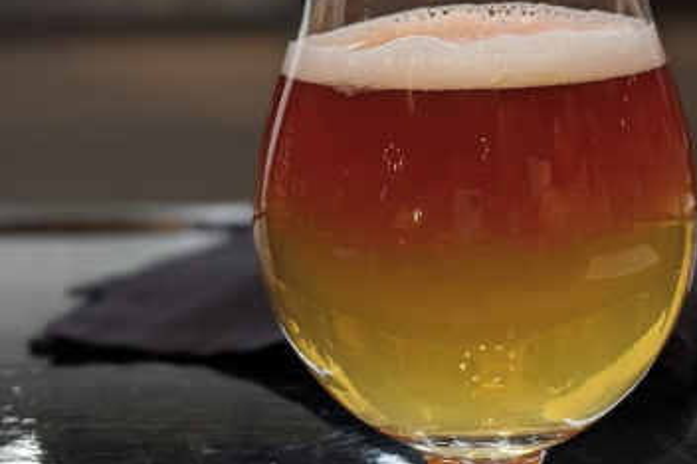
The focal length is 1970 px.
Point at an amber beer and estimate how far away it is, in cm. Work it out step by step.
Location: (478, 219)
Endpoints: (434, 449), (517, 4)
Span in the image = sqrt((517 - 434)^2 + (449 - 4)^2) = 453 px
True span ≈ 8.8 cm
Distance = focal length * true span / span in the image = 1970 * 8.8 / 453 = 38.3 cm
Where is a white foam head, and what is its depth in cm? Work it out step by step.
Location: (478, 48)
Endpoints: (288, 56), (660, 44)
Span in the image = sqrt((660 - 288)^2 + (56 - 44)^2) = 372 px
True span ≈ 7.3 cm
Distance = focal length * true span / span in the image = 1970 * 7.3 / 372 = 38.7 cm
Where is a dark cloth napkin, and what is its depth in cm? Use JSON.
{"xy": [246, 318], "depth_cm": 55.0}
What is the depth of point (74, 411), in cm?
50.4
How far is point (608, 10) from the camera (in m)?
0.399
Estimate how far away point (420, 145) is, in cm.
37.8
